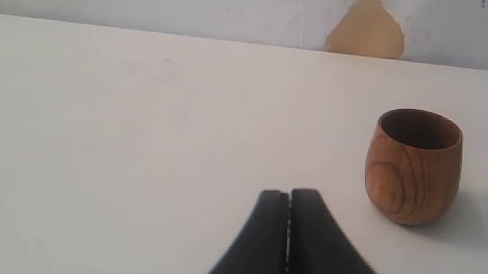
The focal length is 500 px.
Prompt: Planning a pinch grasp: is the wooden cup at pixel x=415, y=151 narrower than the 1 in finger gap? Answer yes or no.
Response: no

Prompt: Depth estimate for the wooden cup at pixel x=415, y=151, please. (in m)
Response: 0.304 m

